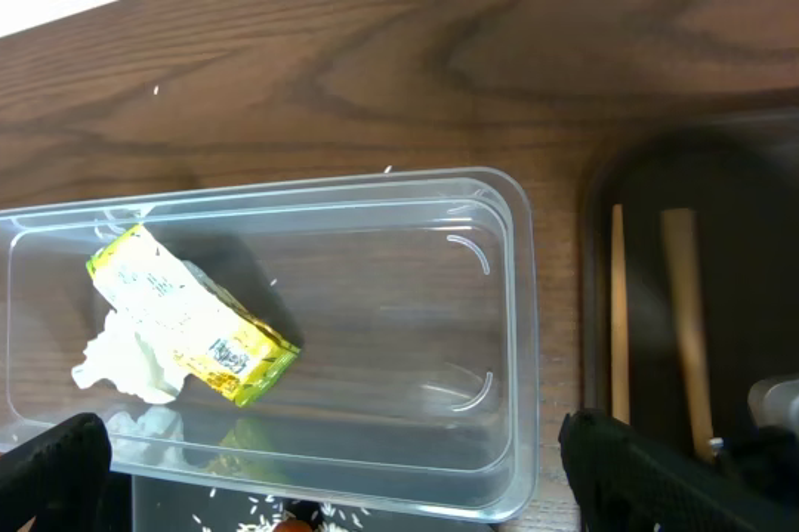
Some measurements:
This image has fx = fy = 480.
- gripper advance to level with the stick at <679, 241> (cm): 15.0
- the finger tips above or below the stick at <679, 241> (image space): below
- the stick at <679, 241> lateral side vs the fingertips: right
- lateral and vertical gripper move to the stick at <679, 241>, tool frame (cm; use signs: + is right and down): (17.3, 2.2)
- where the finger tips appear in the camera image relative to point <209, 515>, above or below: above
